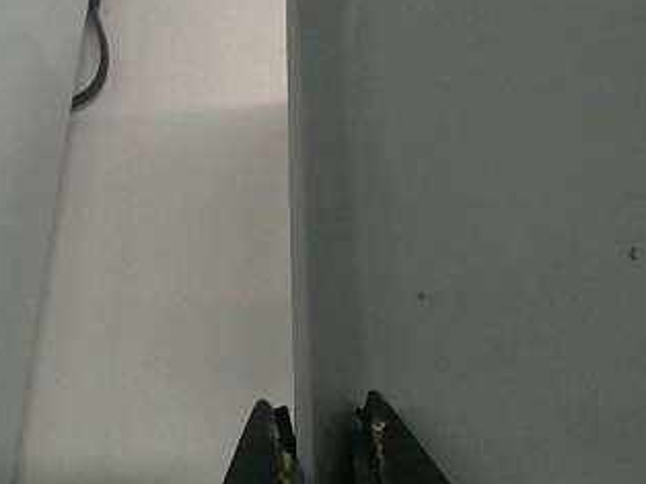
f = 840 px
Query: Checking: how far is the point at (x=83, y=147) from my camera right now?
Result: Roughly 25.2 cm.
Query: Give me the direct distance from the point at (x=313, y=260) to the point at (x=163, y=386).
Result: Roughly 11.5 cm.
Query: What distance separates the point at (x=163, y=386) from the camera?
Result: Roughly 20.8 cm.
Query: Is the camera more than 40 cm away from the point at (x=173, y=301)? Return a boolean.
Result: False
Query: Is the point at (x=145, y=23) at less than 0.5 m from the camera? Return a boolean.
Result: True
